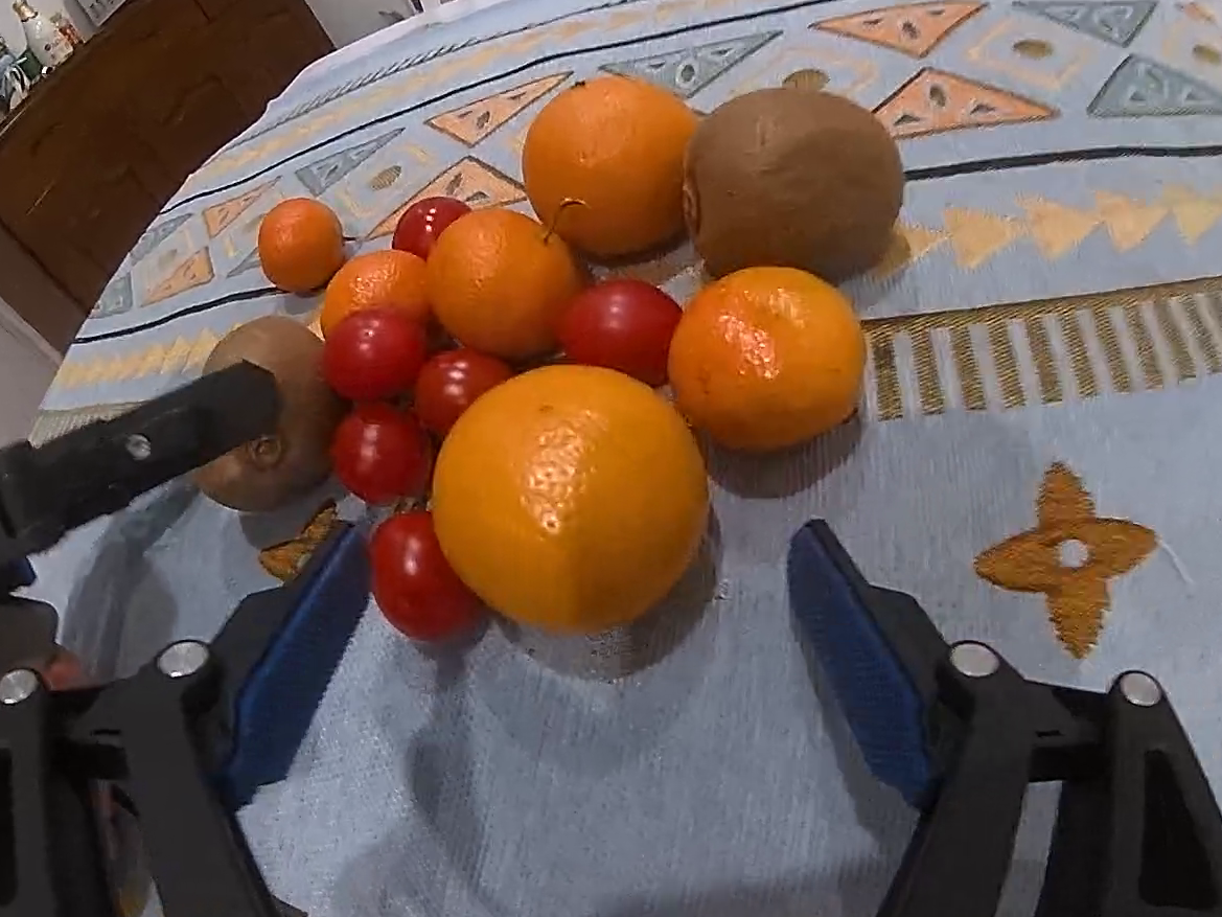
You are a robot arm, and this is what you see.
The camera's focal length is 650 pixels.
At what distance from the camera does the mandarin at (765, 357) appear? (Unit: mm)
About 128 mm from the camera.
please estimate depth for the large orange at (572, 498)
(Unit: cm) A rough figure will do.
11 cm, roughly.
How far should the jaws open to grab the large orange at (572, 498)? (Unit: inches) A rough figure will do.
It measures about 2 in.
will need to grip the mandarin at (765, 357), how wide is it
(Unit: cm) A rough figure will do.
Maybe 4 cm.
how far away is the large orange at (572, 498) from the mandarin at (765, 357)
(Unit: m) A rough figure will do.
0.05 m
